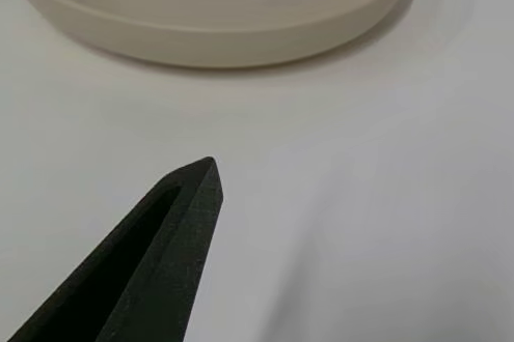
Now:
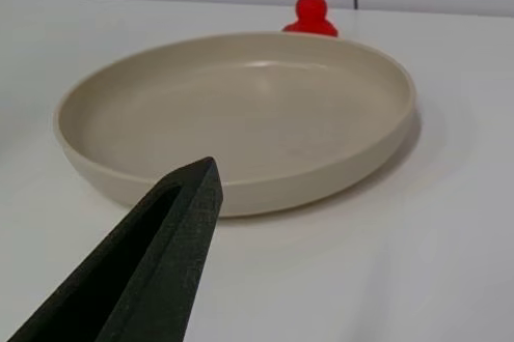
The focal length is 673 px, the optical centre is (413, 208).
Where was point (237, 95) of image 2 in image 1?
out of view
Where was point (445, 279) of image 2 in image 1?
[422, 168]
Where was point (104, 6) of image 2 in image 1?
out of view
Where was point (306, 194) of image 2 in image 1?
[280, 54]
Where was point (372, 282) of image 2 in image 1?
[343, 162]
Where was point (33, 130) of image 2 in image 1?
out of view
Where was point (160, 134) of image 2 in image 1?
out of view
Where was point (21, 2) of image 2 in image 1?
out of view
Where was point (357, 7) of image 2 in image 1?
out of view
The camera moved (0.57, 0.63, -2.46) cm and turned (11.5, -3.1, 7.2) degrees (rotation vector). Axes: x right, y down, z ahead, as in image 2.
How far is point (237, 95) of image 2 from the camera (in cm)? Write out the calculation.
Match in image 1: out of view, so can't triangulate
Depth ≈ 45.7 cm
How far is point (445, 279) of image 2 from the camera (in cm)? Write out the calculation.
Match in image 1: (422, 168)
Lens distortion: small
Corrected for the turn = (422, 168) rotated by (-11.5, 3.1, -7.2) degrees = (462, 300)
Shift in y = 300 − 279 = 21 px
Pixels from centre = 300 − 208 = 92 px
Depth = (focal length × move down − pixels from centre × move ahead) / shift = (673 × 0.63 − 92 × (-2.46)) / 21 = (423.99 − (-226.32)) / 21 = 650.31 / 21 = 31.0 cm
